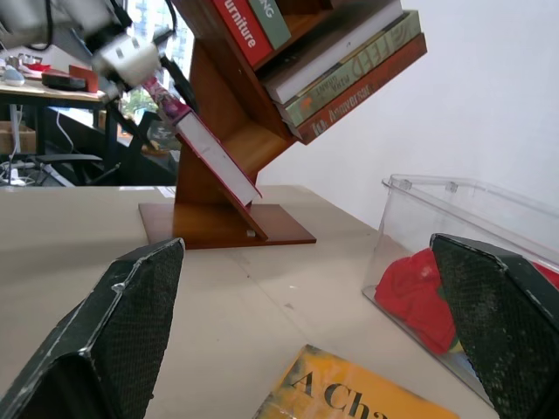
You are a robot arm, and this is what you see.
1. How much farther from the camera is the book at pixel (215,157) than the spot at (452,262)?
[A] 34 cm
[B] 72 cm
[A] 34 cm
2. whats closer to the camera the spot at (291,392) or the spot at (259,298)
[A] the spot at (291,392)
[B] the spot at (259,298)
[A] the spot at (291,392)
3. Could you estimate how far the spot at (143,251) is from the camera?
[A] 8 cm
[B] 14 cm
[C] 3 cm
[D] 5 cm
[A] 8 cm
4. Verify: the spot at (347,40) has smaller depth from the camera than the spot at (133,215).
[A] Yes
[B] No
[A] Yes
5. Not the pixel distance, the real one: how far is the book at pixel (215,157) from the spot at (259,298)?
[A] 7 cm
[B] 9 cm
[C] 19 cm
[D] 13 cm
[C] 19 cm
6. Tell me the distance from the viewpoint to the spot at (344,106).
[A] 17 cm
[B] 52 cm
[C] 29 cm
[B] 52 cm
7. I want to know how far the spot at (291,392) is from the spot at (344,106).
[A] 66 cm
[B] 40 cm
[B] 40 cm
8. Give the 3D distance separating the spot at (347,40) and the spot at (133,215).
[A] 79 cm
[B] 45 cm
[B] 45 cm
